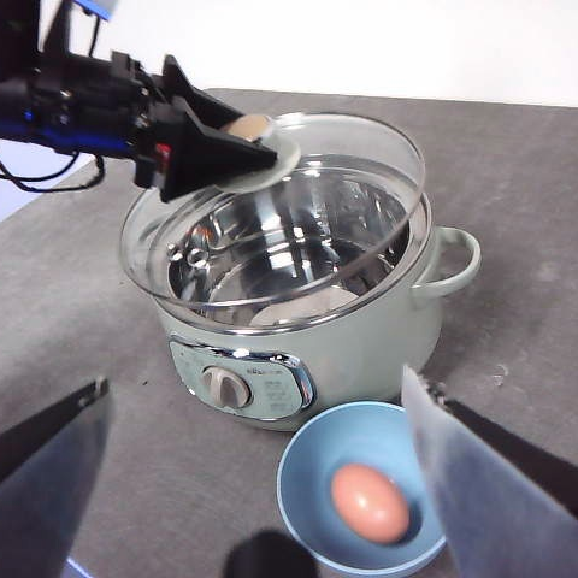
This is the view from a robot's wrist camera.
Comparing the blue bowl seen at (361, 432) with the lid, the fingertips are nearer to the blue bowl.
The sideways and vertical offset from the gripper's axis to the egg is 2.8 in right and 7.4 in down.
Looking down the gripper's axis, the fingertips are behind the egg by 6.5 in.
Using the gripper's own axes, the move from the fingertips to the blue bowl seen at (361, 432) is 2.9 in right, 6.8 in down and 8.7 in forward.
